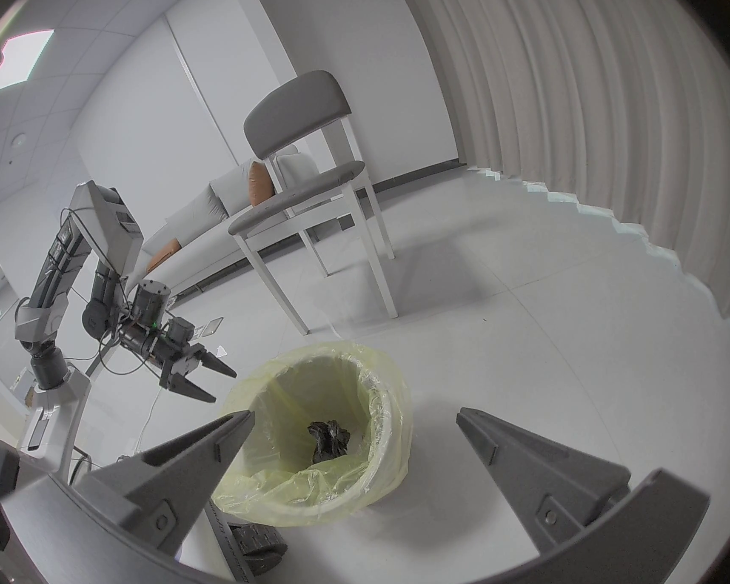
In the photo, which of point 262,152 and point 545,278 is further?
point 262,152

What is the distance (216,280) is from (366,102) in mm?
2132

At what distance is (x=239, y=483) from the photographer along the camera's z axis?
182mm

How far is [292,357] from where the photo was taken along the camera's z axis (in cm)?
34.6

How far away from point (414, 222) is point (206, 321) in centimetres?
141.8

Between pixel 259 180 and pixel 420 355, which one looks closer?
pixel 420 355

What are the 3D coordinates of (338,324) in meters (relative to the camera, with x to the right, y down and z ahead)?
(-0.093, 0.112, 0.760)

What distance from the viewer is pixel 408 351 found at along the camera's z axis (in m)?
0.572

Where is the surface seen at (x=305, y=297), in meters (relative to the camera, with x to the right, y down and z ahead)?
(-0.274, 0.024, 0.989)

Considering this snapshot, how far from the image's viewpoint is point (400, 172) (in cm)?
201.3

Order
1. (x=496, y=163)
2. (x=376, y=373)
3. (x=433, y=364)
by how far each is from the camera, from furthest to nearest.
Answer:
(x=496, y=163) > (x=433, y=364) > (x=376, y=373)

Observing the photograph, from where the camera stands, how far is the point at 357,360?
0.299 metres

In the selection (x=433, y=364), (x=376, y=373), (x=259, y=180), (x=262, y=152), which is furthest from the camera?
(x=259, y=180)

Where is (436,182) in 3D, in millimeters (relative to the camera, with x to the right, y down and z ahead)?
(618, -936, 1745)

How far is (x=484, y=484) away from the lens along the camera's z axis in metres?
0.275

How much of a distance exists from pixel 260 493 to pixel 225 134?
259.0 centimetres

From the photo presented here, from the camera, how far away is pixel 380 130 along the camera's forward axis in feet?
5.808

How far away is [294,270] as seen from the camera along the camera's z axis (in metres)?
1.285

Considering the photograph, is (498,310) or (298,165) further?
(298,165)

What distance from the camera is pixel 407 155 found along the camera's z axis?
6.297 feet

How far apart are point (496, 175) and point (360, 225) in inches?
60.15

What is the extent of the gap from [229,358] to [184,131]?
94.75 inches

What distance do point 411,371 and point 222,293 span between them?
5.120ft
